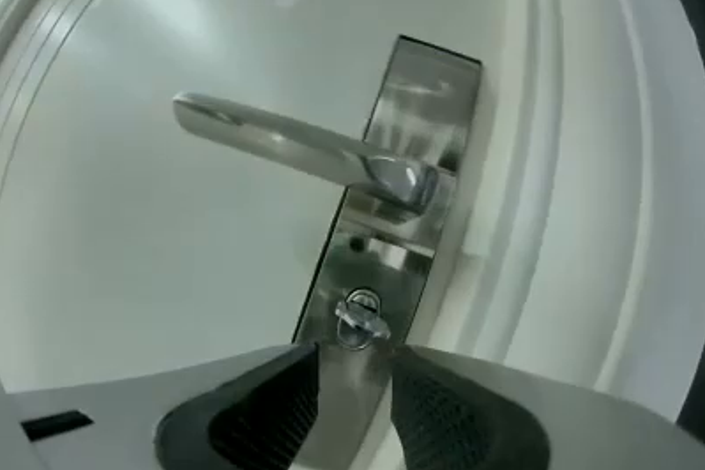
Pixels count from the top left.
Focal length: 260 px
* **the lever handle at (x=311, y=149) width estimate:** 0.9 inches
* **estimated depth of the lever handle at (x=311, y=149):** 4.4 inches
